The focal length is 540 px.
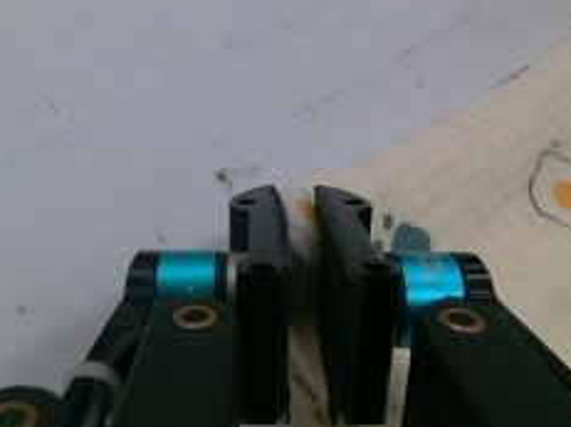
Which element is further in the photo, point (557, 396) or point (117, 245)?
point (117, 245)

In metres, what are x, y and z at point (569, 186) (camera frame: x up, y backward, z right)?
(0.009, -0.180, 0.091)

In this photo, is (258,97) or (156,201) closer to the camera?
(156,201)

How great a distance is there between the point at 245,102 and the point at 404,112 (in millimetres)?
56

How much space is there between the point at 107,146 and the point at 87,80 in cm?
2.8

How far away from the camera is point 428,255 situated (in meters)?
0.090

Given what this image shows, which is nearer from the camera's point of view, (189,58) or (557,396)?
(557,396)

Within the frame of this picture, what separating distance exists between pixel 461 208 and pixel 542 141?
0.044 meters

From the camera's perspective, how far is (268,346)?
0.081m

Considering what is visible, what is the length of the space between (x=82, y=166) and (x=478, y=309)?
0.117 m

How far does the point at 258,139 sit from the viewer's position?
0.171 metres

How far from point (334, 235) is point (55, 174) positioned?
0.093 meters

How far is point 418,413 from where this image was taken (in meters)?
0.075

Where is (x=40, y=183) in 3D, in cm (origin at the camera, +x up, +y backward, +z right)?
(0.8, -14.5, -6.9)

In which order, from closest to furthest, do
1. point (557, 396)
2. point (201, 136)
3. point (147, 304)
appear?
point (557, 396) → point (147, 304) → point (201, 136)

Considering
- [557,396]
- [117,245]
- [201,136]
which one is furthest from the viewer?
[201,136]

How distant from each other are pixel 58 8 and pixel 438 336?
0.176 metres

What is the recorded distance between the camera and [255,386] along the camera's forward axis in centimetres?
8.1

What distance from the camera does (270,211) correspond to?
0.318 ft

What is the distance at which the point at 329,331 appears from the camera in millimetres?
94

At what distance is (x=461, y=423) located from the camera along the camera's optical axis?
0.062 meters

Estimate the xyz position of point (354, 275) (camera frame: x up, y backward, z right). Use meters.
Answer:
(-0.009, -0.083, 0.010)

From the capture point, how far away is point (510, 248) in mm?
162
